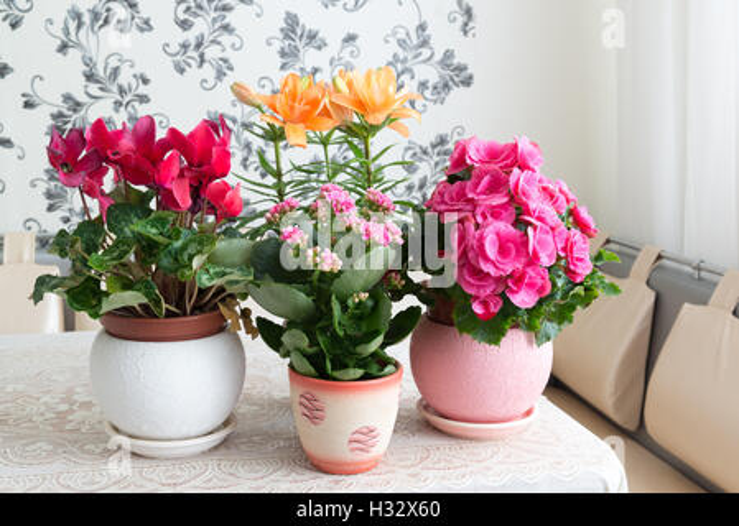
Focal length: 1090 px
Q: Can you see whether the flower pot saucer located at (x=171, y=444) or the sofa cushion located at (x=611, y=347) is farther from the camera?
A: sofa cushion
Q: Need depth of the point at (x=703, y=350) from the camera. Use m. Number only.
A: 2.027
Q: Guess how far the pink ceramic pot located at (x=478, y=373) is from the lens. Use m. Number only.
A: 1.305
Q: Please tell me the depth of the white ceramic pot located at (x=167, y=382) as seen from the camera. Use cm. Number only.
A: 123.6
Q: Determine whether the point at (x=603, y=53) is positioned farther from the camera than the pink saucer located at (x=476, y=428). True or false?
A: true
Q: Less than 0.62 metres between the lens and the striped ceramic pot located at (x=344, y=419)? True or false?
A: false
